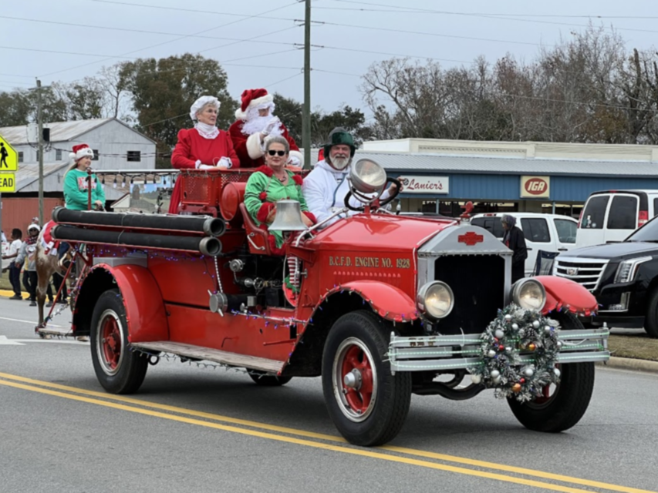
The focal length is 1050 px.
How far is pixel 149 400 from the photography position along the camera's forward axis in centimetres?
949

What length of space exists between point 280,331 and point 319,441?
1.12 meters

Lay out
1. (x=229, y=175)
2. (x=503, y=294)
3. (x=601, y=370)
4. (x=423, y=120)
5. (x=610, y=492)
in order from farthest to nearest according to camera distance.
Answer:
(x=423, y=120) > (x=601, y=370) > (x=229, y=175) > (x=503, y=294) > (x=610, y=492)

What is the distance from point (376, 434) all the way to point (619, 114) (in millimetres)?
63878

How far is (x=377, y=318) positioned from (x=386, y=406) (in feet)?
1.99

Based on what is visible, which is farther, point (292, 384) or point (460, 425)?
point (292, 384)

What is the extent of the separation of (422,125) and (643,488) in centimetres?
6781

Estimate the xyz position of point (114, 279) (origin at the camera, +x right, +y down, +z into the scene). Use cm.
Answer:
(-204, 31, 999)

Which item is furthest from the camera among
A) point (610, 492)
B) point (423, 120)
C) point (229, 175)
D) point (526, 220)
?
point (423, 120)

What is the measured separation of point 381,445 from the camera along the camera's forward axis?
23.8ft

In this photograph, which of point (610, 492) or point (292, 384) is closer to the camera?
point (610, 492)

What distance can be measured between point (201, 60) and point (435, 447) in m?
71.6

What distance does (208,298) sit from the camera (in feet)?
30.3

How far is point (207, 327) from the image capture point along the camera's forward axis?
9280mm

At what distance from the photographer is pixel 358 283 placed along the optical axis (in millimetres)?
7271

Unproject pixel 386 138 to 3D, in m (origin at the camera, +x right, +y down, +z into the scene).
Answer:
(4.04, -7.67, 74.66)

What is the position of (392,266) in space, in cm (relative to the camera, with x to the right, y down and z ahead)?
(44, 14, 740)

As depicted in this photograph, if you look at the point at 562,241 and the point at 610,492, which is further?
the point at 562,241

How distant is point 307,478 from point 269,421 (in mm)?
2027

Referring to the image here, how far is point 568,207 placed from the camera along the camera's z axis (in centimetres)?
5238

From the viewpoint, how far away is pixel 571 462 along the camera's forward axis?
22.8 ft

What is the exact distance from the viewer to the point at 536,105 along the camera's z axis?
7074cm

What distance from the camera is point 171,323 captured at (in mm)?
9738
